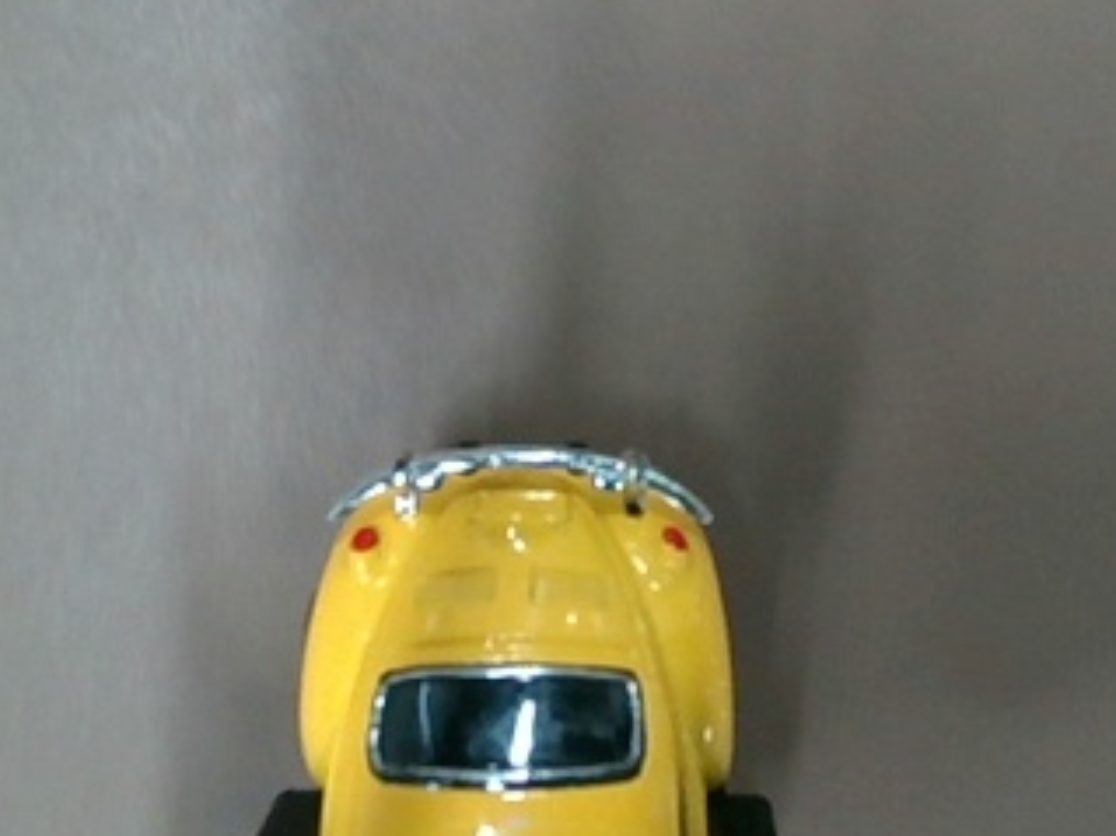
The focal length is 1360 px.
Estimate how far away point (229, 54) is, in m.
0.175
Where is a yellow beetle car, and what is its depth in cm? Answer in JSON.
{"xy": [519, 676], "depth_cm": 13.3}
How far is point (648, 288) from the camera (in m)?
0.181
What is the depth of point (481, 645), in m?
0.134
